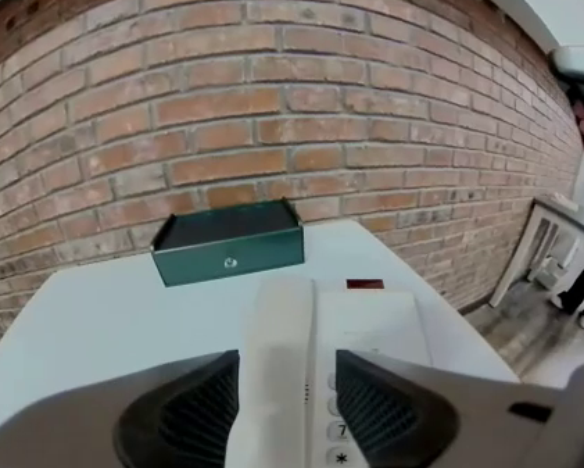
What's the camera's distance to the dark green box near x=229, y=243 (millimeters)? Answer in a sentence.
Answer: The dark green box near x=229, y=243 has a depth from the camera of 323 mm.
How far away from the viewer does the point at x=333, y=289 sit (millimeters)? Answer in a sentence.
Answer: The depth of the point at x=333, y=289 is 204 mm.
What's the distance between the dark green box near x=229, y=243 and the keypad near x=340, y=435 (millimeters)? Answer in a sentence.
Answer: The distance from the dark green box near x=229, y=243 to the keypad near x=340, y=435 is 283 mm.
